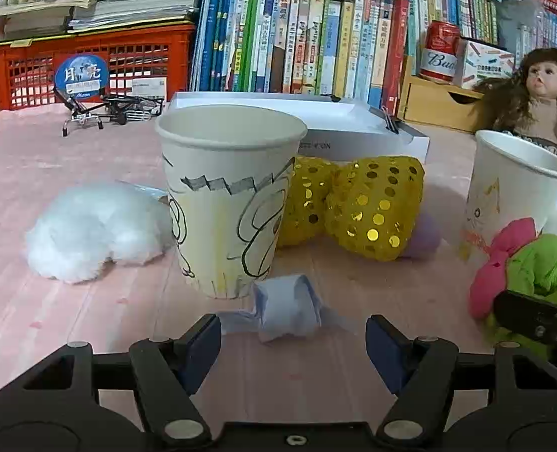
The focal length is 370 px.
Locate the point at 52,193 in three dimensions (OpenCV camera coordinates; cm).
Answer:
(-20.0, -2.9, 28.7)

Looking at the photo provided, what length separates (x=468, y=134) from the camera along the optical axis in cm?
64.3

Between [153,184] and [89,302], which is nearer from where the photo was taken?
[89,302]

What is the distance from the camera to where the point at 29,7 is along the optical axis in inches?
16.53

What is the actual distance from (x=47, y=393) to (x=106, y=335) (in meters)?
0.11

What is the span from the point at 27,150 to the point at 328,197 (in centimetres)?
38.0

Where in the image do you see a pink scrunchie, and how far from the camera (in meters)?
(498, 261), 0.182 meters

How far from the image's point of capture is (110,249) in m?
0.19

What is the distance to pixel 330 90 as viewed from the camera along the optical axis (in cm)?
65.8

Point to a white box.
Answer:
[348, 131]

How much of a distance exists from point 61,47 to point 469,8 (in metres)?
0.77

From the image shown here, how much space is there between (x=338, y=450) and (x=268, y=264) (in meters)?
0.16

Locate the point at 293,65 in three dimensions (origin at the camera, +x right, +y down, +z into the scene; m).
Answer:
(0.023, -0.283, 0.616)

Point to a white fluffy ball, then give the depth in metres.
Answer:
(93, 231), 0.185 metres

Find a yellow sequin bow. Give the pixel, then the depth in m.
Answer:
[358, 206], 0.204 m

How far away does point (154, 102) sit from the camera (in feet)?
1.73

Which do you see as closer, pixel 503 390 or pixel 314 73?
pixel 503 390

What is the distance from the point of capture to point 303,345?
176 mm

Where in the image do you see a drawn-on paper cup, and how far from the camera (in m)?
(228, 201), 0.167 m

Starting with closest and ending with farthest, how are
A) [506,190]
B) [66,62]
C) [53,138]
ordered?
[506,190] < [53,138] < [66,62]

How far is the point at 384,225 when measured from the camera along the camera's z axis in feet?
0.64

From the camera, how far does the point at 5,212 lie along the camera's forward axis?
25.2cm
